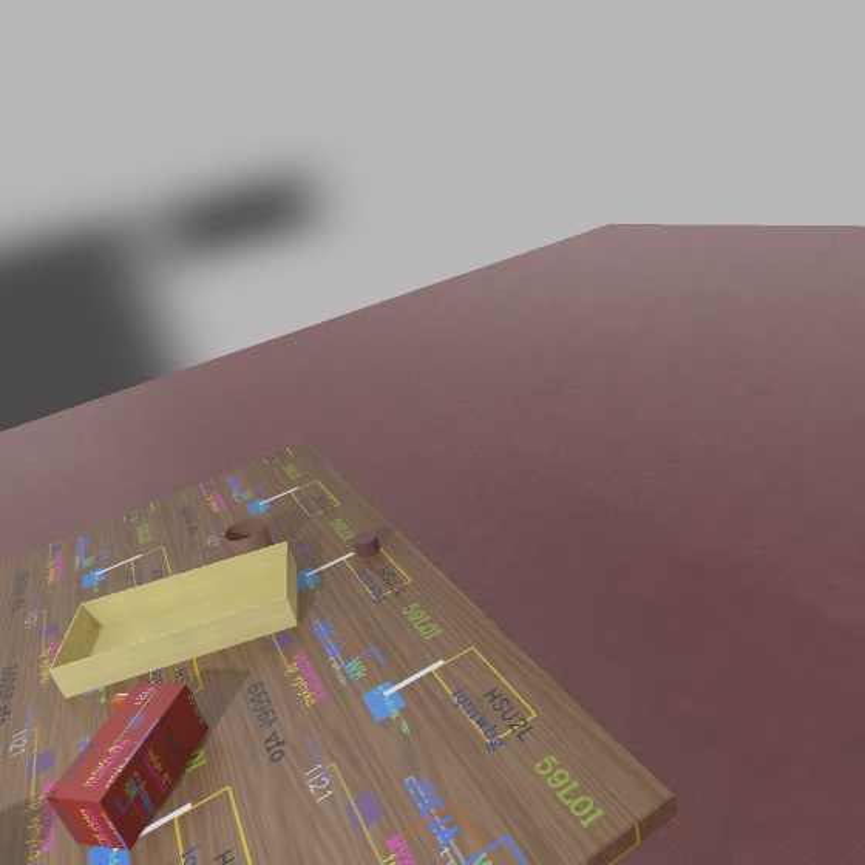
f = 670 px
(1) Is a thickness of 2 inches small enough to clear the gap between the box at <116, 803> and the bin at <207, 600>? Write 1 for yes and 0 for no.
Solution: 1
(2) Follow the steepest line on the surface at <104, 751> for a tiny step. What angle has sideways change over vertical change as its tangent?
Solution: 90°
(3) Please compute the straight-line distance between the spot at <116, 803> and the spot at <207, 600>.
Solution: 15 inches
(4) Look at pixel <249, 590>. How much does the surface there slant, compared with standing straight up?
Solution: 89°
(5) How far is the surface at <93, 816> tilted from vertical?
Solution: 0°
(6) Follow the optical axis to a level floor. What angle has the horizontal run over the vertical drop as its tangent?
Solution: 66°
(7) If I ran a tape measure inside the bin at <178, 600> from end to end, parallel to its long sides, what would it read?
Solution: 12 inches
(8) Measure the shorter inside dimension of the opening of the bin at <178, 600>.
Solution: 5 inches
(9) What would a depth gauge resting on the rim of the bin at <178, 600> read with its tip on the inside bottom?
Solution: 2 inches
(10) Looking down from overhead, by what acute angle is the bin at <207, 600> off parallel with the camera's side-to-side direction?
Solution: 11°
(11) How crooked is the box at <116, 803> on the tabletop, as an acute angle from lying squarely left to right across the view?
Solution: 75°
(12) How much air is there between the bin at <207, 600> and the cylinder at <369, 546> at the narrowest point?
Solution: 4 inches
